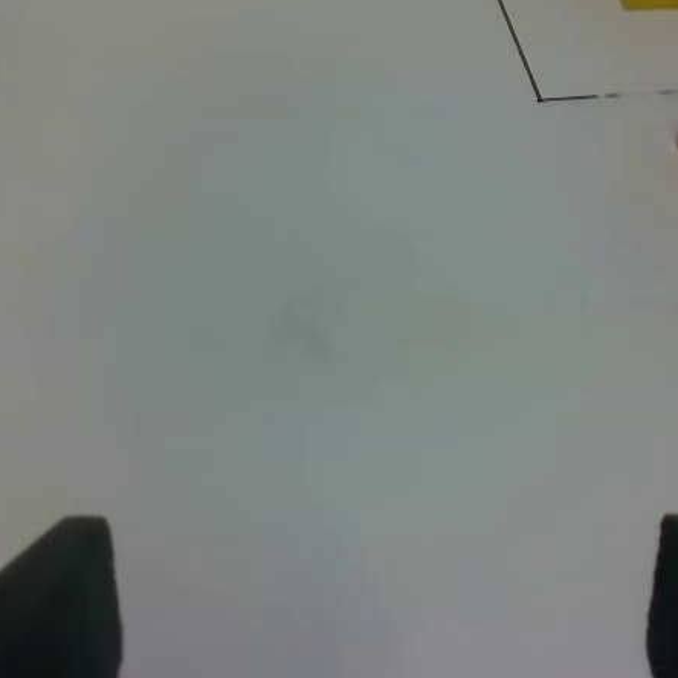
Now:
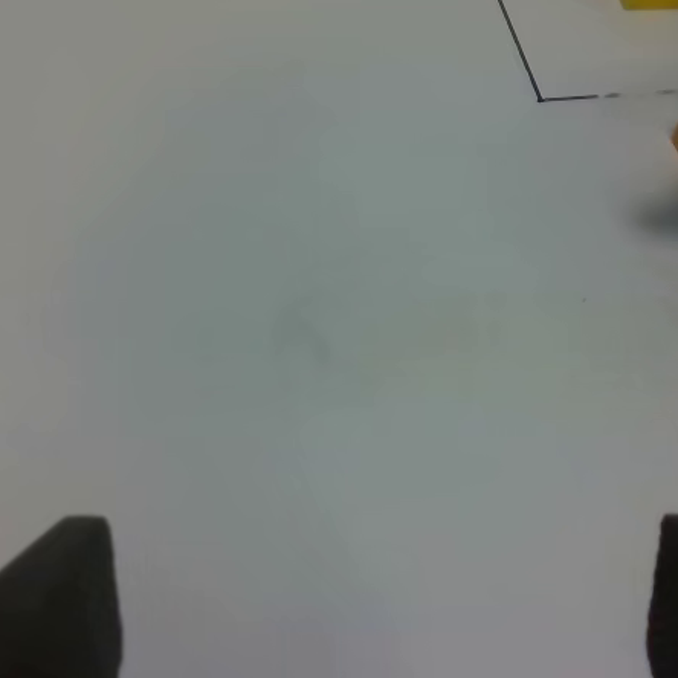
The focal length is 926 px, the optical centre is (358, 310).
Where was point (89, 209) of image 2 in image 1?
[89, 209]
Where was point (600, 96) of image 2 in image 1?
[601, 97]
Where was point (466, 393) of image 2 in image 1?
[466, 393]
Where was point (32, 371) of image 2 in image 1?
[32, 371]
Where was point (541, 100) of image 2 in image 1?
[540, 100]
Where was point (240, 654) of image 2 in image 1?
[239, 654]
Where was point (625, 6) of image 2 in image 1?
[625, 6]
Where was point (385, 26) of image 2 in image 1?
[385, 26]
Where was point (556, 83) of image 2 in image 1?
[556, 83]
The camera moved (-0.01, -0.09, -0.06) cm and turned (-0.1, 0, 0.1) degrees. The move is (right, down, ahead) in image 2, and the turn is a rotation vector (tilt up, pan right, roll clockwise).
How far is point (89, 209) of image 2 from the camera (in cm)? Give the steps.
Match in image 1: (89, 209)
Lens distortion: small
With the camera's turn undone = (89, 209) rotated by (0.1, 0, -0.1) degrees = (89, 208)
Disparity in y = 208 - 209 = -1 px, too small to triangulate
Depth by eye ≈ 47.8 cm
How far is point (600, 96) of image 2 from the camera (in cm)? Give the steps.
Match in image 1: (601, 97)
Lens distortion: small
With the camera's turn undone = (601, 97) rotated by (0.1, 0, -0.1) degrees = (601, 95)
Disparity in x = 601 - 600 = 1 px, too small to triangulate
Depth by eye ≈ 54.7 cm
